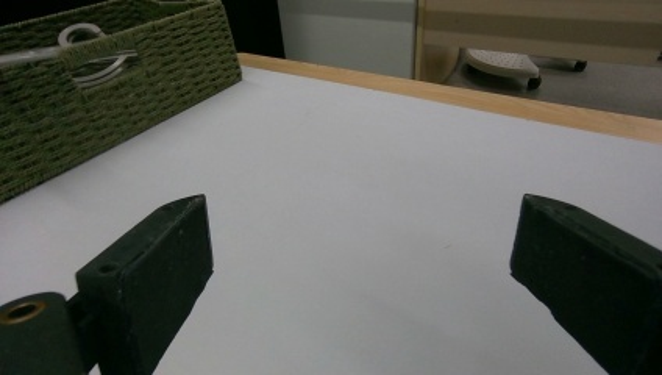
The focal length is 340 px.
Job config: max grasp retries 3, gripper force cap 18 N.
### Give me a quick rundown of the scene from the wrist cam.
Two dark gripper fingers are open over a mostly bare white tabletop with a light wood edge. A green woven basket sits at the upper left with something pale and looped showing through its handle hole. Past the table there's a grey floor and part of a wheeled base.

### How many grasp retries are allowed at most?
3 retries

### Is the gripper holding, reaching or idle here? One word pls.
idle

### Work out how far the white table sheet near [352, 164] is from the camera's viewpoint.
The depth of the white table sheet near [352, 164] is 0.349m.

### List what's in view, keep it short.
gripper fingers, white tabletop, green woven basket, pale looped item, wheeled base

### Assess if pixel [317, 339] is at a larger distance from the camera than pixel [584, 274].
yes

